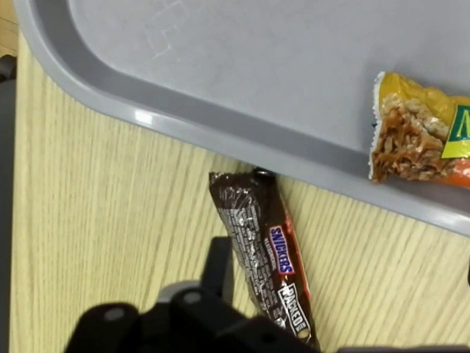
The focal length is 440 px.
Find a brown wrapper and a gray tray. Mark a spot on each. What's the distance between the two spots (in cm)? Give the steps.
Brown wrapper: pixel (255, 217), depth ≈ 22.7 cm
Gray tray: pixel (236, 68), depth ≈ 22.4 cm
Offset across the image ≈ 7.6 cm
Depth offset = 22.7 − 22.4 = 0.3 cm
Distance = √(offset across the image² + depth offset²) = √(7.6² + 0.3²) = 7.6 cm
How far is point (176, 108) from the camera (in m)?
0.228
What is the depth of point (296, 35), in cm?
21.3
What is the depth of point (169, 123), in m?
0.225
